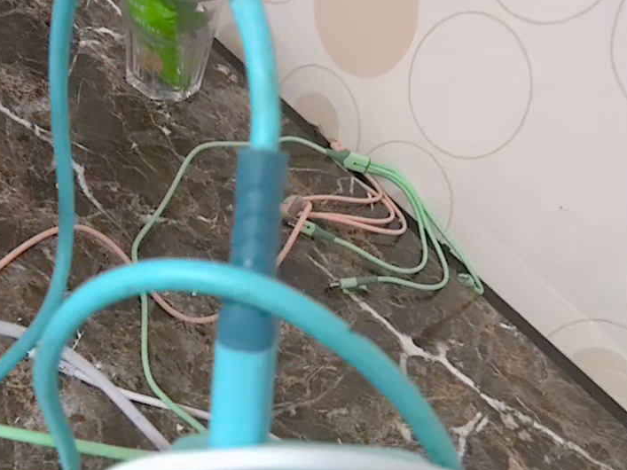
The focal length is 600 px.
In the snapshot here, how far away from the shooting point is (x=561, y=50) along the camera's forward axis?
448 mm

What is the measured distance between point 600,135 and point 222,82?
31.8cm

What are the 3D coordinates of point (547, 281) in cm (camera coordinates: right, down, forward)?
(19.3, 4.0, 50.7)

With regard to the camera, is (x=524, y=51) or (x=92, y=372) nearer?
(x=92, y=372)

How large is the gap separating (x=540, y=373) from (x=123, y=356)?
0.310 metres

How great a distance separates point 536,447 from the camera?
41.0 centimetres

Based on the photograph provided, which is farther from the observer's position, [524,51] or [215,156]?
[215,156]

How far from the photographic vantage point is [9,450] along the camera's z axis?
29.4 cm

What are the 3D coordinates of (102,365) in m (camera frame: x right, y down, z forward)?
(-0.126, 0.074, 0.342)

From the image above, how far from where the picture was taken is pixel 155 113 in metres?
0.507

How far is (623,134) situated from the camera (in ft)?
1.442

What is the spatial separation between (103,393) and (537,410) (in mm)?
305

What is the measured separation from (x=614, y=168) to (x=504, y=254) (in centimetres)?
10.7

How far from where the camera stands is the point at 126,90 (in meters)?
0.516

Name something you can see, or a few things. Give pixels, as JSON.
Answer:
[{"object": "teal cable", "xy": [266, 104]}]

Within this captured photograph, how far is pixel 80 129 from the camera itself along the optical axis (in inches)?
18.37

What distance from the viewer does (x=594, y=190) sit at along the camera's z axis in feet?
1.518
